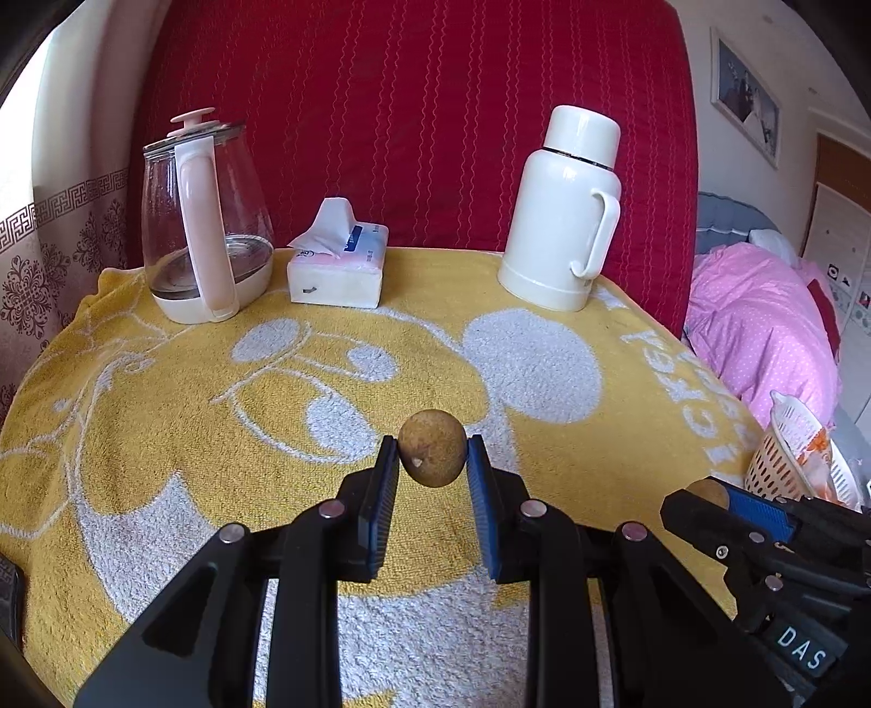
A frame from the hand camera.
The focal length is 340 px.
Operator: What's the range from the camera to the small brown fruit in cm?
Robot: 11
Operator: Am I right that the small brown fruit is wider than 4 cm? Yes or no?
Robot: no
